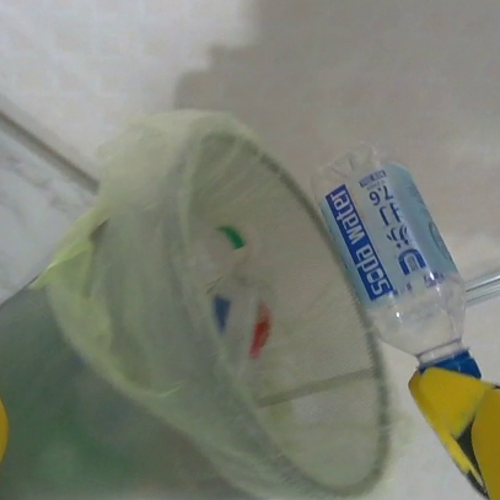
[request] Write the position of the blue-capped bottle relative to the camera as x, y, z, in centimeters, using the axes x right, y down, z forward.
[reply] 9.4, -0.6, 28.9
